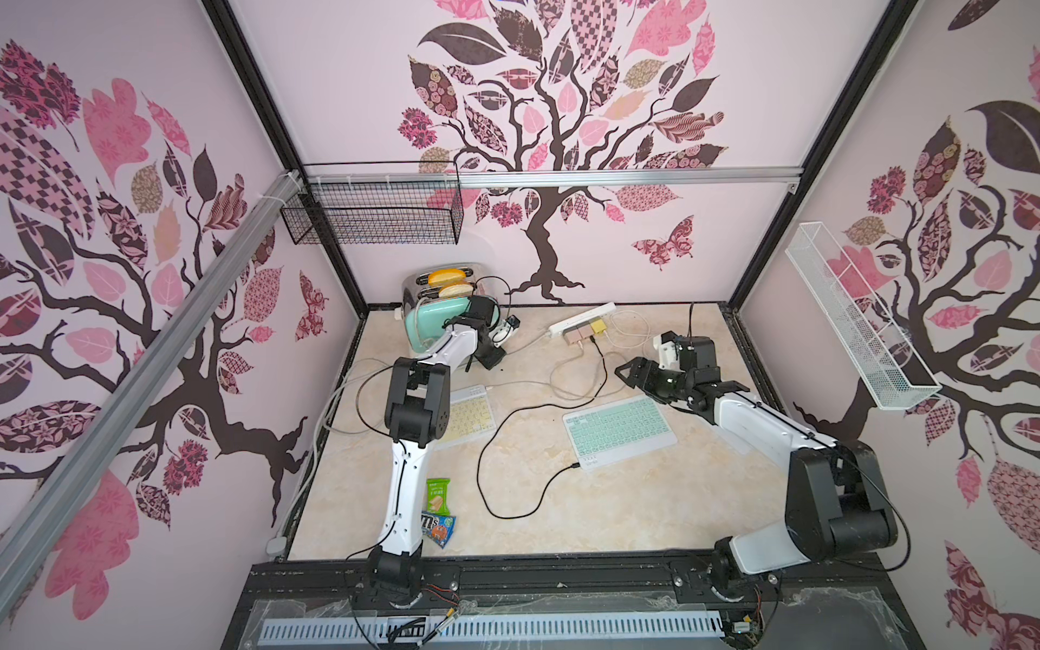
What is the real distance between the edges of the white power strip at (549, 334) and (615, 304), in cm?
22.7
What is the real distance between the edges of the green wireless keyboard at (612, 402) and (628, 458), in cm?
14.5
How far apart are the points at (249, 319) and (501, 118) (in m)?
0.67
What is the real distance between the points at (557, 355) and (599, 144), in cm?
54.5
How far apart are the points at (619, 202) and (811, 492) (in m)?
0.79
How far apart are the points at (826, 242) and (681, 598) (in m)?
0.81
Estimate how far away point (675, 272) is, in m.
1.18
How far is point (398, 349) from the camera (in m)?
1.13
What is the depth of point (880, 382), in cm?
73.9
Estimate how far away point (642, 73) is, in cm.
79.4
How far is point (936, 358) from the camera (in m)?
0.67
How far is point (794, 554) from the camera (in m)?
0.51
